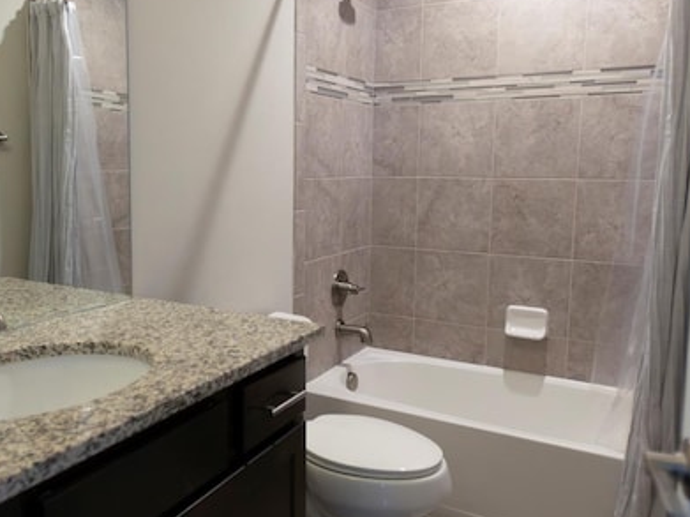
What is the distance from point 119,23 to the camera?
63.7 inches

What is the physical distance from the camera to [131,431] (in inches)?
35.7

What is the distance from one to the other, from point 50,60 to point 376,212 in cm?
189

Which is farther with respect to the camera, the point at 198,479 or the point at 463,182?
the point at 463,182

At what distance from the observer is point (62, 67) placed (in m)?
1.44

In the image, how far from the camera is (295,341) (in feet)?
4.39

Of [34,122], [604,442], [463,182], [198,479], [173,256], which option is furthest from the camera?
[463,182]

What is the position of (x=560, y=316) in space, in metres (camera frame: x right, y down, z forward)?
(0.92, 0.25, 2.79)

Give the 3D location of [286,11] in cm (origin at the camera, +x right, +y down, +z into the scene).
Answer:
(-22, -93, 229)

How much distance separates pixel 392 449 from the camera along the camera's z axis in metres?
1.94

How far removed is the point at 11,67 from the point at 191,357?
0.77 m

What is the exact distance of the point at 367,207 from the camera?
9.98 feet

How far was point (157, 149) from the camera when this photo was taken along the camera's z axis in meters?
1.81

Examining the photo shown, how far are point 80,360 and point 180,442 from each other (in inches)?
15.1

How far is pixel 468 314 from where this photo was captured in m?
2.94

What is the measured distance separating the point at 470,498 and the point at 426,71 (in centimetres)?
182

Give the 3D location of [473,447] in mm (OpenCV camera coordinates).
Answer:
(453, 673, 2292)

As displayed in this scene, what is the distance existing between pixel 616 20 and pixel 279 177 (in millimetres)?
1481

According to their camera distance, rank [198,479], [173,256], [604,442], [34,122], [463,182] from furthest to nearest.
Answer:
[463,182] > [604,442] > [173,256] > [34,122] > [198,479]

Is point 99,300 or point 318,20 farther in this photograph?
point 318,20

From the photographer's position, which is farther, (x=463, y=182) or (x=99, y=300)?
(x=463, y=182)

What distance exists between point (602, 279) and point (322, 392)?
126cm

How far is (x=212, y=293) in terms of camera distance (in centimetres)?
209
